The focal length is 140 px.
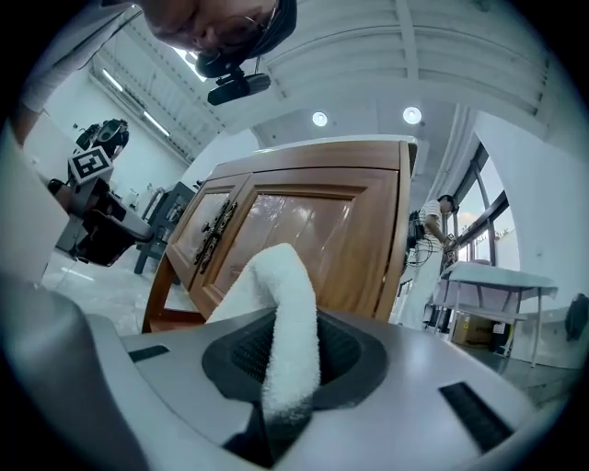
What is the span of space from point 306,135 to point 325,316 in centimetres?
567.3

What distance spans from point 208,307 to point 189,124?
552.7 centimetres

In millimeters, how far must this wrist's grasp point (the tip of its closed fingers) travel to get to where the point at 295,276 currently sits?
21

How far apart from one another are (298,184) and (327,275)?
5.61 inches

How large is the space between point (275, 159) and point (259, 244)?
0.196 meters

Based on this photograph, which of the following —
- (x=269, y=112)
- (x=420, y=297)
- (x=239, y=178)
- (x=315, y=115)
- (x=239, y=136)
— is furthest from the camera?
(x=315, y=115)

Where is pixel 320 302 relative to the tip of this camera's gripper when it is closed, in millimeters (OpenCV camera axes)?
(30, 13, 22)

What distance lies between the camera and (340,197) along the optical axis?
170 millimetres

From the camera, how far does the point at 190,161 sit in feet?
14.391

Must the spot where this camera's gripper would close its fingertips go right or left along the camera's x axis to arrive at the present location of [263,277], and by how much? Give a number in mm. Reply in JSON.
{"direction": "left", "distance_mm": 21}

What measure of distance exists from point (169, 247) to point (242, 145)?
4.145 m

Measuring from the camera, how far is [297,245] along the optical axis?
0.547 ft

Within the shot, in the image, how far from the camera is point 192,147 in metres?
3.812

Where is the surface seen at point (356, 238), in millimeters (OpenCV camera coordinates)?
(60, 3, 135)

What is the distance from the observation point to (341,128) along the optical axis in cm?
379.9

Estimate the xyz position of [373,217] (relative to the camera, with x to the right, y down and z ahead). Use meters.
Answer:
(0.080, -0.019, 0.135)

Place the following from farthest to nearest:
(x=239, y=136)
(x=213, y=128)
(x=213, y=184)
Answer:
(x=239, y=136), (x=213, y=128), (x=213, y=184)

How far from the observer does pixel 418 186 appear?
14.183ft

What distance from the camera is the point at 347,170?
0.177 meters

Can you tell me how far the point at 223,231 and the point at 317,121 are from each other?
534.3 centimetres

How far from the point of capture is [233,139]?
9.857 feet

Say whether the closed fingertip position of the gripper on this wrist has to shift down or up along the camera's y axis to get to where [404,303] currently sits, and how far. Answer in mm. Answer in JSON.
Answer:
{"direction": "down", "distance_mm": 631}

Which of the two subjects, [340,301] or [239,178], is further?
[239,178]

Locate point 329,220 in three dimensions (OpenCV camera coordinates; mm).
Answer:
(38, -19, 164)

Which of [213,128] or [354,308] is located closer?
[354,308]

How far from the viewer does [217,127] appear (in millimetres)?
2745
